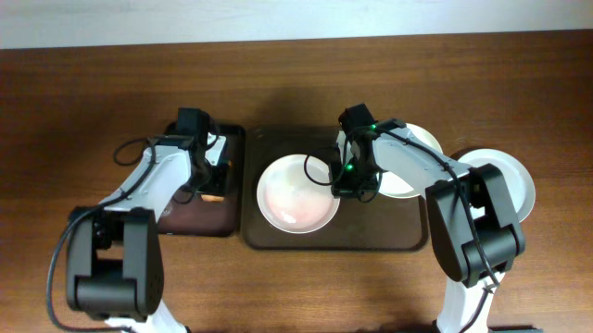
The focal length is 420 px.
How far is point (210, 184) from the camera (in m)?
0.832
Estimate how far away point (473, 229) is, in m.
0.519
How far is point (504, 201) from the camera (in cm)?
50.9
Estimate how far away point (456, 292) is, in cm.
58.5
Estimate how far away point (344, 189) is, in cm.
83.5
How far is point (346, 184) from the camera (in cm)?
84.3
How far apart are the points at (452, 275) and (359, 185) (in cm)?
32.7
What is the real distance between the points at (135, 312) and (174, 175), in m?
0.200
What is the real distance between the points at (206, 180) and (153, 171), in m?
0.230
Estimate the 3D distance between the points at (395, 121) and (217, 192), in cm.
36.6
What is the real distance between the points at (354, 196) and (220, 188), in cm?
27.2
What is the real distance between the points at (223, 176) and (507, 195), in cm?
51.7
